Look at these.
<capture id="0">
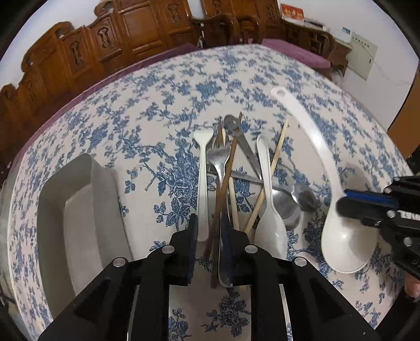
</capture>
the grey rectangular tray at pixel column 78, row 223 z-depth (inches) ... 6.3
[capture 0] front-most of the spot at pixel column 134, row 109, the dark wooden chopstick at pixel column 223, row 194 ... dark wooden chopstick at pixel column 223, row 194
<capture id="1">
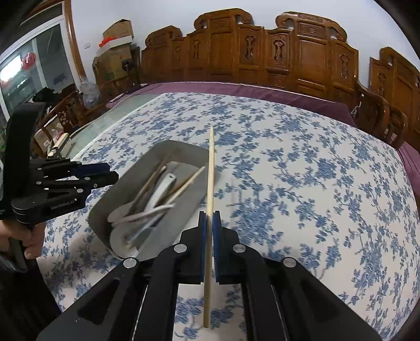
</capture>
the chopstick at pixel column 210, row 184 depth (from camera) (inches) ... 5.5
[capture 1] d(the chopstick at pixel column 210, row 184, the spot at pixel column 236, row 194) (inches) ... 5.0
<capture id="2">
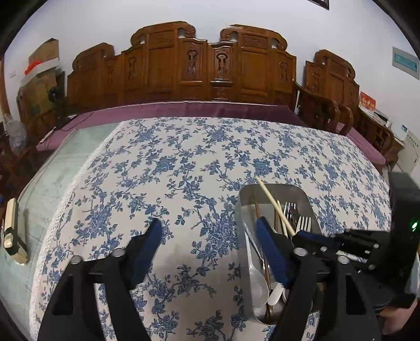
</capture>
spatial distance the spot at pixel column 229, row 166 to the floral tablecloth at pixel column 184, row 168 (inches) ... 4.0
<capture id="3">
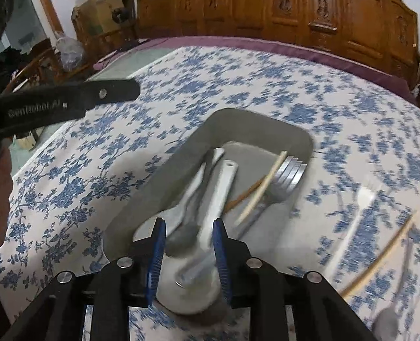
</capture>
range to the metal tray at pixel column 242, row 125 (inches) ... 9.5
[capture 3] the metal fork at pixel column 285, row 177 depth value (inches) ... 8.5
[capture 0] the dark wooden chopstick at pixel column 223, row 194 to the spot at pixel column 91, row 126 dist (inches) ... 12.4
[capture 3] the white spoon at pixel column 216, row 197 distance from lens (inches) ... 7.5
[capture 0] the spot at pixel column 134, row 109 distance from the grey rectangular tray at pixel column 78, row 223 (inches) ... 8.9
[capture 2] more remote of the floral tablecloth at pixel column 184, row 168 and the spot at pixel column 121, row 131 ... spot at pixel column 121, row 131
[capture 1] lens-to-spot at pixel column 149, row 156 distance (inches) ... 11.2
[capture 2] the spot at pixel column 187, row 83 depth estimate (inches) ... 40.5
